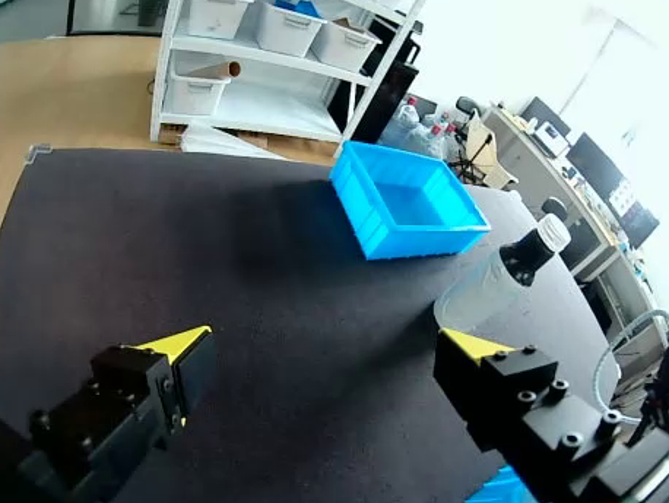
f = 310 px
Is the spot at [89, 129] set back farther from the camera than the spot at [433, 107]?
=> No
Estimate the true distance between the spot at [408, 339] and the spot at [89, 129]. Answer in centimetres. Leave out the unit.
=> 166.9
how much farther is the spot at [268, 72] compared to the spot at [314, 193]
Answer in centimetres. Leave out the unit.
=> 110.6
